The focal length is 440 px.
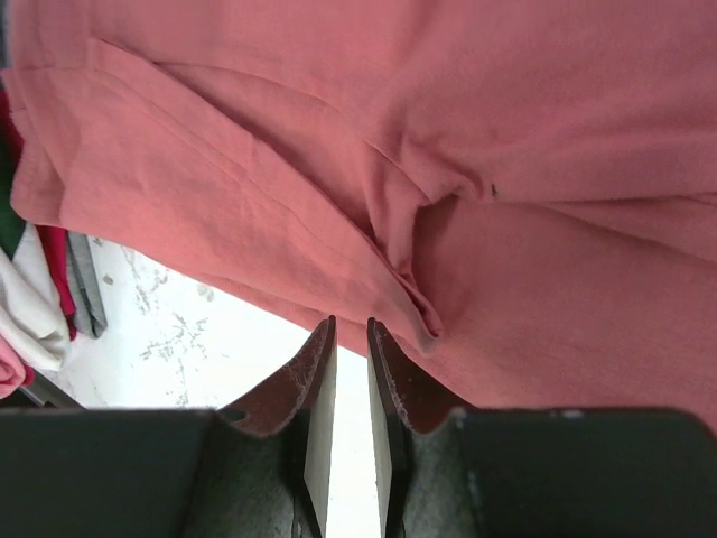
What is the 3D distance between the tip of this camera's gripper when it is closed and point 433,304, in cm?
3.2

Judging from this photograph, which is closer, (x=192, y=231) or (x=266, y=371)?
(x=192, y=231)

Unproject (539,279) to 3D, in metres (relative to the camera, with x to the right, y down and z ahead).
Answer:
(0.059, 0.003, 0.141)

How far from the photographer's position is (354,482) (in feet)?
0.710

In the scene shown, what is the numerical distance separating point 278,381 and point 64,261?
248 millimetres

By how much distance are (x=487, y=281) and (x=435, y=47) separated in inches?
2.97

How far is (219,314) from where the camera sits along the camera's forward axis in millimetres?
232

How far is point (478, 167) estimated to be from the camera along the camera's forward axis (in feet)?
0.429

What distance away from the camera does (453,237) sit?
0.491 ft

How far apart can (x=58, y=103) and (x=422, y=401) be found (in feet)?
0.747

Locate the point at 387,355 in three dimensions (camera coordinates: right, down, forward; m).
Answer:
(0.008, 0.021, 0.109)

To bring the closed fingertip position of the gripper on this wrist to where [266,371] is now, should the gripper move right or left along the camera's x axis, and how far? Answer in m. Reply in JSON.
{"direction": "left", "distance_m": 0.045}

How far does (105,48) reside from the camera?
18.9 cm

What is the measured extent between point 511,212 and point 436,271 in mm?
32

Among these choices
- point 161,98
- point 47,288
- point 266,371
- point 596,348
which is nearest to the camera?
point 596,348

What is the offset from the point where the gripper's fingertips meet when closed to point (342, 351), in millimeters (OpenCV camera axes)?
(-4, 15, 46)

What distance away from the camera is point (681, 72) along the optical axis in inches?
4.31

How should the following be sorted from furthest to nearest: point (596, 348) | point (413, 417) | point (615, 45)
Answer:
point (596, 348) → point (615, 45) → point (413, 417)

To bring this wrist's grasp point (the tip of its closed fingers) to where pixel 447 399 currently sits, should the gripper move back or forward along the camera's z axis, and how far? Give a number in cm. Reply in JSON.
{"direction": "back", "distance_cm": 6.7}

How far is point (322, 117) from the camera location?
6.19 inches

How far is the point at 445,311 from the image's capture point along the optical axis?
0.512ft

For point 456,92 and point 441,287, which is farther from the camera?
point 441,287

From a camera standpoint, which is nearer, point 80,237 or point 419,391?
point 419,391

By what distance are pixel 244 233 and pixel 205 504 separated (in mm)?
152

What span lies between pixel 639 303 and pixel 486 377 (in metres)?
0.055

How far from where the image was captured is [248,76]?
6.68 inches

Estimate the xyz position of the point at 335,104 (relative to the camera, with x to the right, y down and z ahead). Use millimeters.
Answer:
(-7, -57, 151)
